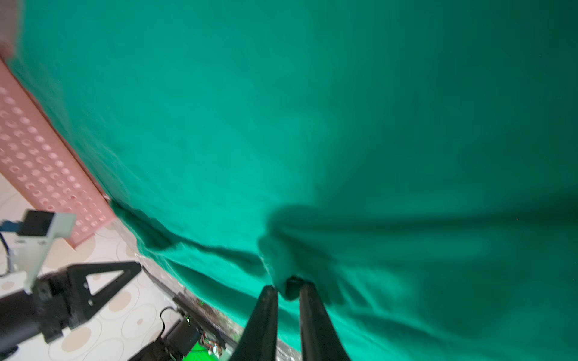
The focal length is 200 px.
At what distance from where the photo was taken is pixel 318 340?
0.06 metres

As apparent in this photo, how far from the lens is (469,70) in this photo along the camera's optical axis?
1.69 inches

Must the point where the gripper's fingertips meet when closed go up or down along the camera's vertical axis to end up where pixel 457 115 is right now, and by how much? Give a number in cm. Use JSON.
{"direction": "up", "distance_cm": 6.5}

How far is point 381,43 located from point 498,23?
2.1 centimetres

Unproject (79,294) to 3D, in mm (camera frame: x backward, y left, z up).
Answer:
(-255, 264, -136)

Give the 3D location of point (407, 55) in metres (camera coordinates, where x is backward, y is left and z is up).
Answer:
(-0.046, -0.027, 0.026)

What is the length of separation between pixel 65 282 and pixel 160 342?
0.33 meters

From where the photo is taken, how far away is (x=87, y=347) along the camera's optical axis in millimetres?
588

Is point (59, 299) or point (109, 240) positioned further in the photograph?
point (109, 240)

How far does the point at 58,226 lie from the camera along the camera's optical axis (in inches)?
10.49

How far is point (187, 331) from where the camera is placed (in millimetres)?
500

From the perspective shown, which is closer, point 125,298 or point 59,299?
point 59,299

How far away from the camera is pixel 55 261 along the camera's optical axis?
522mm

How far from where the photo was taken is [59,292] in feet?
0.81

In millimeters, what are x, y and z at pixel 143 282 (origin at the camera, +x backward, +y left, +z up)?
(-698, 498, -332)

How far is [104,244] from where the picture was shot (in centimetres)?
60.0

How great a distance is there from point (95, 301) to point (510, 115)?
418 mm

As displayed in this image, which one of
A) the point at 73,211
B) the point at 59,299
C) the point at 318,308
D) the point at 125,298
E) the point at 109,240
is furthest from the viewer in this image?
the point at 125,298

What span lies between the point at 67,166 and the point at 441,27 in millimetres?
535

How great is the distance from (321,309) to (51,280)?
0.35 meters

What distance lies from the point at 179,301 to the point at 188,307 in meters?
0.04

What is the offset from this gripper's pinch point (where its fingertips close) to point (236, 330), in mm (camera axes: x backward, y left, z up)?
(-259, 91, -196)

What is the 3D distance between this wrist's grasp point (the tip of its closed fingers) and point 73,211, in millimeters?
482

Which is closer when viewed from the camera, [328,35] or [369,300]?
[328,35]

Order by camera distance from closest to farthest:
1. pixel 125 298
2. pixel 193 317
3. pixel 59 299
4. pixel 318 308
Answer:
pixel 318 308, pixel 59 299, pixel 193 317, pixel 125 298

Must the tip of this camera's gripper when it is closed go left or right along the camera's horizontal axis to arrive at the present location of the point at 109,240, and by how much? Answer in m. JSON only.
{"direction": "left", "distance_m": 0.540}

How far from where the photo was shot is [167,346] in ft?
1.55
